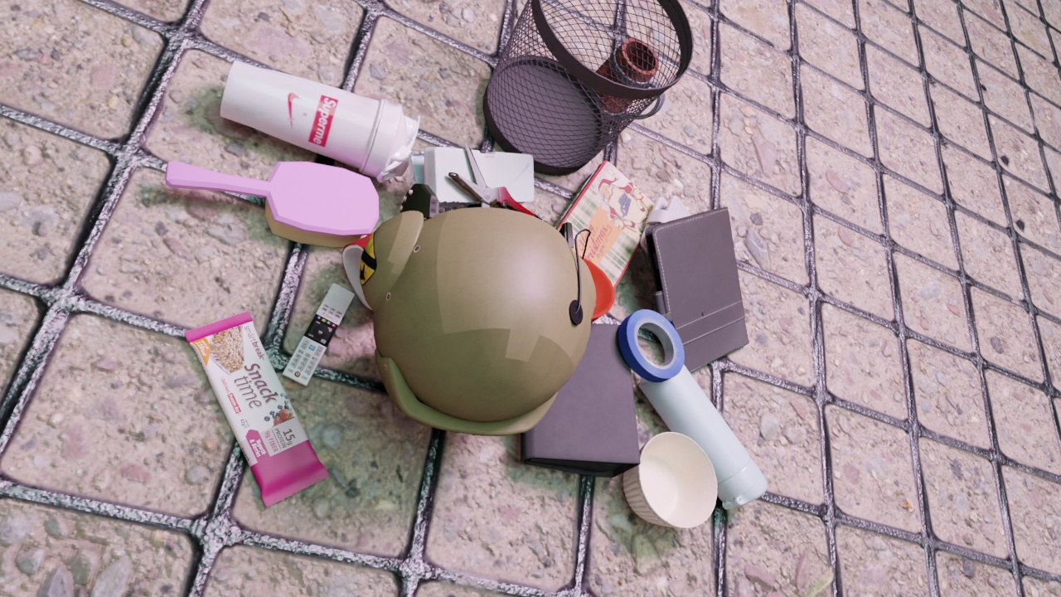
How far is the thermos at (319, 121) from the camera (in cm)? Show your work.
Edge pixels: (224, 86), (411, 150)
Physical size parallel to the image plane ≈ 23.5 cm
Apparent size = sqrt((411 - 224)^2 + (150 - 86)^2) = 198 px
Focal length ≈ 760 px
Distance = focal length * physical size / apparent size = 760 * 23.5 / 198 = 90.2 cm
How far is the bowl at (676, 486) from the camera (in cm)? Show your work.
Edge pixels: (670, 431), (670, 527)
Physical size parallel to the image plane ≈ 11.8 cm
Apparent size = 527 - 431 = 96 px
Distance = focal length * physical size / apparent size = 760 * 11.8 / 96 = 93.4 cm
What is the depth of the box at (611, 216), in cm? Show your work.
Edge pixels: (639, 189), (583, 255)
Physical size parallel to the image plane ≈ 12.2 cm
Apparent size = sqrt((639 - 583)^2 + (255 - 189)^2) = 87 px
Distance = focal length * physical size / apparent size = 760 * 12.2 / 87 = 106.6 cm
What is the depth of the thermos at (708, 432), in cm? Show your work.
Edge pixels: (665, 381), (752, 501)
Physical size parallel to the image plane ≈ 19.4 cm
Apparent size = sqrt((752 - 665)^2 + (501 - 381)^2) = 148 px
Distance = focal length * physical size / apparent size = 760 * 19.4 / 148 = 99.6 cm
